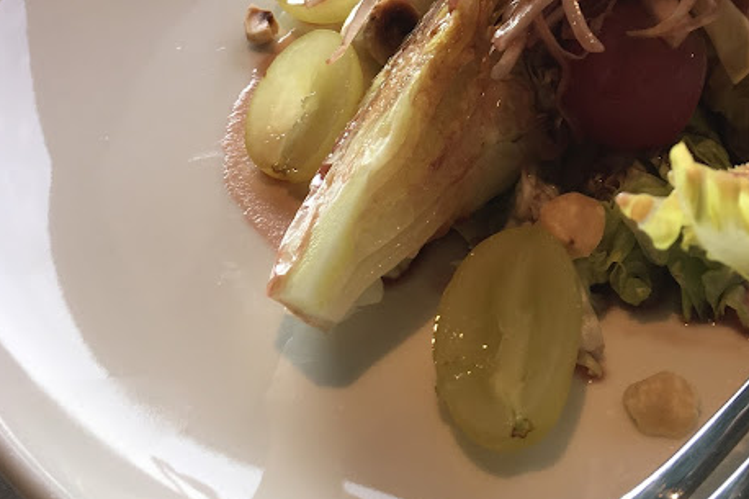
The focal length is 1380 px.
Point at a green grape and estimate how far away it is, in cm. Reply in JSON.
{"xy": [509, 337], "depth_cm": 17.8}
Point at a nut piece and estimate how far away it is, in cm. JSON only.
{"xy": [663, 406], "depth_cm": 17.7}
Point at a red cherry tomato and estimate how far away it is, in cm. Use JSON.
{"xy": [633, 85], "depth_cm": 19.9}
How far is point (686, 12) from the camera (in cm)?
19.8
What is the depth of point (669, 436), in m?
0.176
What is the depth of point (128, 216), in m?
0.197
